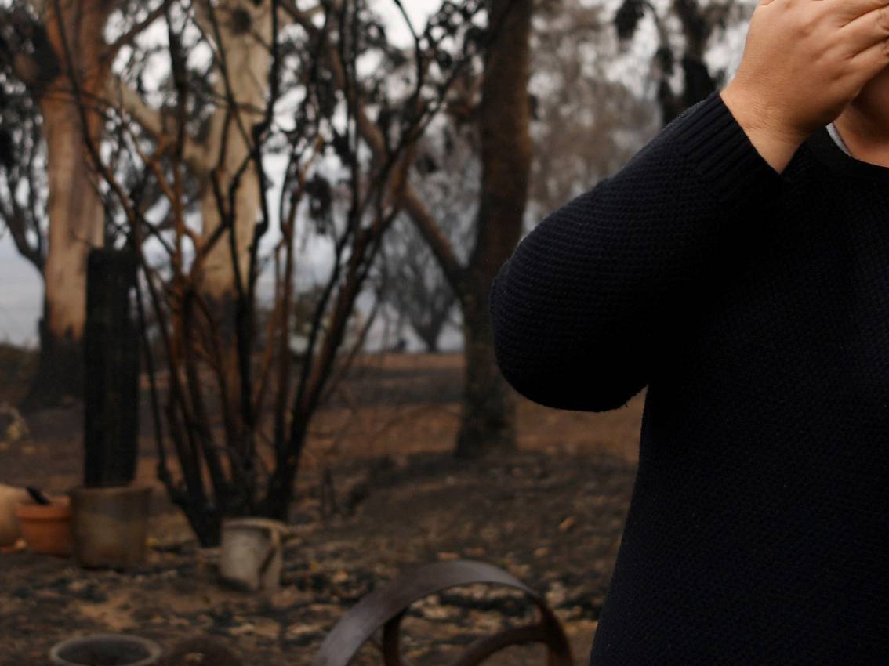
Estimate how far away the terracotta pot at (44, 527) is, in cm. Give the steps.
Edges: (61, 497), (60, 556)
Actual span ≈ 24.0 cm
Span in pixels = sqrt((61 - 60)^2 + (556 - 497)^2) = 59 px
Focal length ≈ 1510 px
Distance = focal length * actual span / span in pixels = 1510 * 24.0 / 59 = 614.2 cm
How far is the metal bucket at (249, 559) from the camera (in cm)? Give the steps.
Edges: (253, 517), (253, 591)
Actual span ≈ 28.4 cm
Span in pixels = 591 - 517 = 74 px
Distance = focal length * actual span / span in pixels = 1510 * 28.4 / 74 = 579.5 cm
